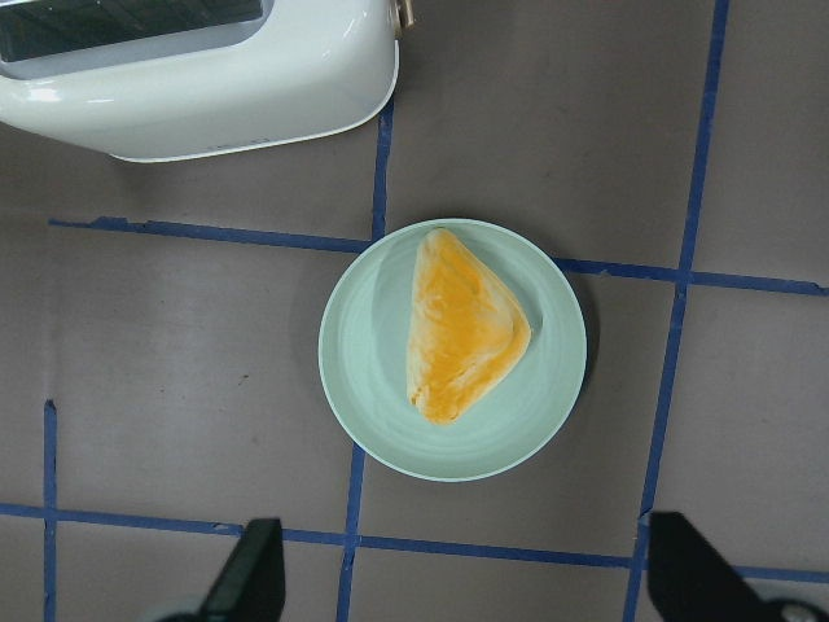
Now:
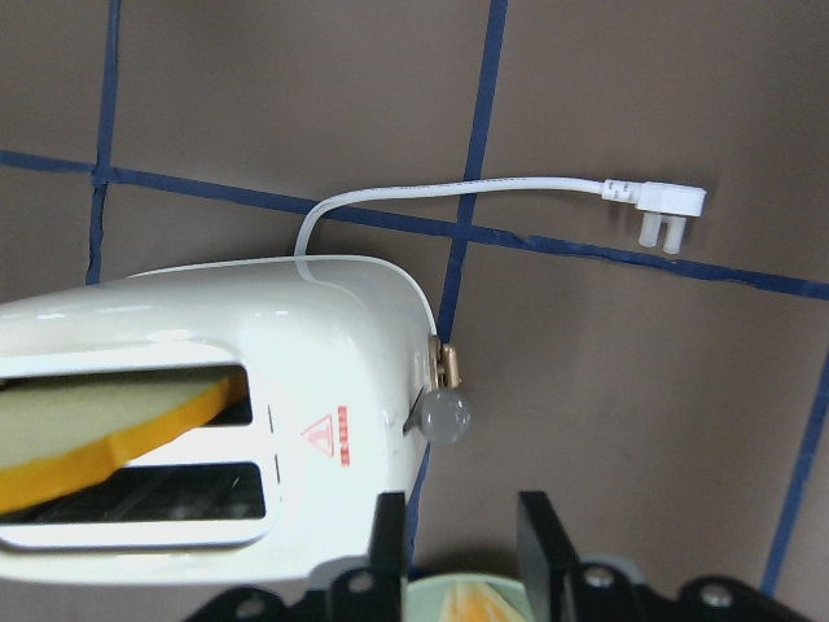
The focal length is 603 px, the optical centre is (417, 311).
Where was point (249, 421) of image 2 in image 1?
out of view
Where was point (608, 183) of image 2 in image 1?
out of view
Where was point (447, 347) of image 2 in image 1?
out of view
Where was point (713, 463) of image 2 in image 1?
[635, 109]
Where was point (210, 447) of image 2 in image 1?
out of view
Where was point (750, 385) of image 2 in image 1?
[659, 35]
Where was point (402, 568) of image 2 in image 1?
on the gripper
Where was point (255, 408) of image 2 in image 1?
out of view
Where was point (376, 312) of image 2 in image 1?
out of view
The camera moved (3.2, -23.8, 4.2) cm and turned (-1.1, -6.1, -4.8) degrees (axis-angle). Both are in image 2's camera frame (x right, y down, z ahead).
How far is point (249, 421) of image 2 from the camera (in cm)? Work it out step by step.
Same point in image 1: out of view, so can't triangulate
Estimated depth ~ 24.5 cm
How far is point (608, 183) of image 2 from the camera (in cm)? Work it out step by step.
Same point in image 1: out of view, so can't triangulate
Estimated depth ~ 35.1 cm
